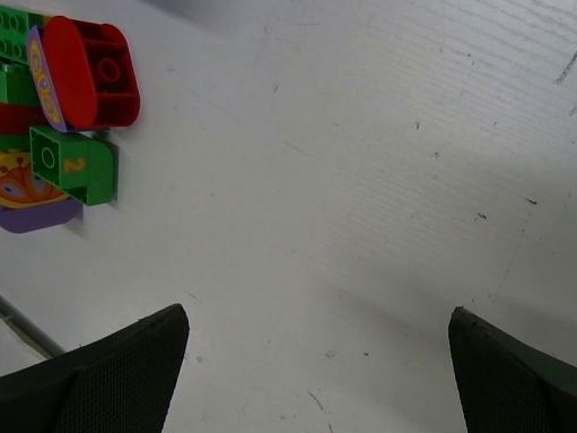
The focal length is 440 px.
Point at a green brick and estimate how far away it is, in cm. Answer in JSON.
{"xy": [2, 27], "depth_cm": 28.5}
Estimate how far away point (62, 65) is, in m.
0.265
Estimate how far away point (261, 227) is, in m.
0.269
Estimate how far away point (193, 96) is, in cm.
26.5
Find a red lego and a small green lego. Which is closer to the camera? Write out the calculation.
Red lego: at (85, 53), depth ≈ 25.4 cm
Small green lego: at (78, 163), depth ≈ 28.8 cm
Comparison: 25.4 < 28.8
Closer to the camera: red lego
